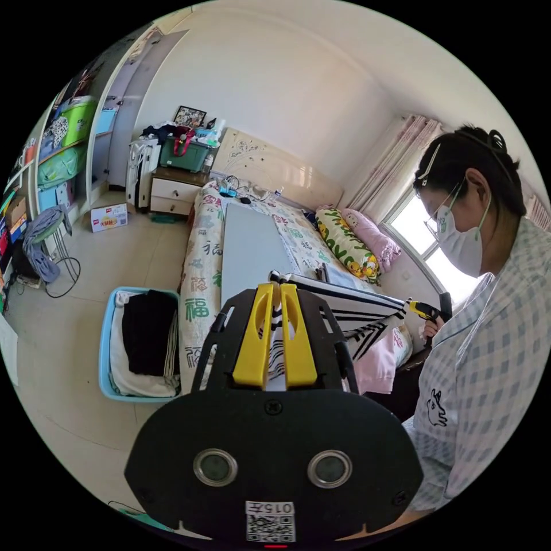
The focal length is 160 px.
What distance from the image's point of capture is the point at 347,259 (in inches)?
59.62

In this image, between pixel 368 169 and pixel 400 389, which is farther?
pixel 368 169

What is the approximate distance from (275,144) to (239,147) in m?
0.460

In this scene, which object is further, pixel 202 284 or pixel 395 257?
pixel 395 257

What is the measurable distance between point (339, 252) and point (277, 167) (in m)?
1.343

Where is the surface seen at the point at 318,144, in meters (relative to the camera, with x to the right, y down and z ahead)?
(0.523, -1.811, 1.647)

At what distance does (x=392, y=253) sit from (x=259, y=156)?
6.230 feet

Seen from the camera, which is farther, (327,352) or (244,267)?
(244,267)

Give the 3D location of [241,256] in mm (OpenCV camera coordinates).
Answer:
(-211, -140, 882)

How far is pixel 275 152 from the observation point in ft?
5.314

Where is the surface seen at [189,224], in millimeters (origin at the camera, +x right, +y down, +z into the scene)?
(-910, -571, 1423)

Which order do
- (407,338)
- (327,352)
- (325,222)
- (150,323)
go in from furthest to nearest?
(325,222) > (407,338) > (150,323) > (327,352)

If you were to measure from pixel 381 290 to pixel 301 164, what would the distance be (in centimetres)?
194.7

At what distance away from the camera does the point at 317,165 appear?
1.905 m

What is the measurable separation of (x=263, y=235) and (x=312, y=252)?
476 mm

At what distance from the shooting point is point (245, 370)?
0.063 meters

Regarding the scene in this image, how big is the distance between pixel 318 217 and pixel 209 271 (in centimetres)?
164.2

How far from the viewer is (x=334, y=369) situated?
63 millimetres

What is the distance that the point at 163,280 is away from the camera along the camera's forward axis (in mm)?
1027

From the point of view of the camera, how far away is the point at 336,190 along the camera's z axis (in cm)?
226.6

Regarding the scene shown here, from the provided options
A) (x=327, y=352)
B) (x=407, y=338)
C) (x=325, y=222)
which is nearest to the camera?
(x=327, y=352)

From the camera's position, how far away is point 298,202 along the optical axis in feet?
7.280

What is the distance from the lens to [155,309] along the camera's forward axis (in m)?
0.631
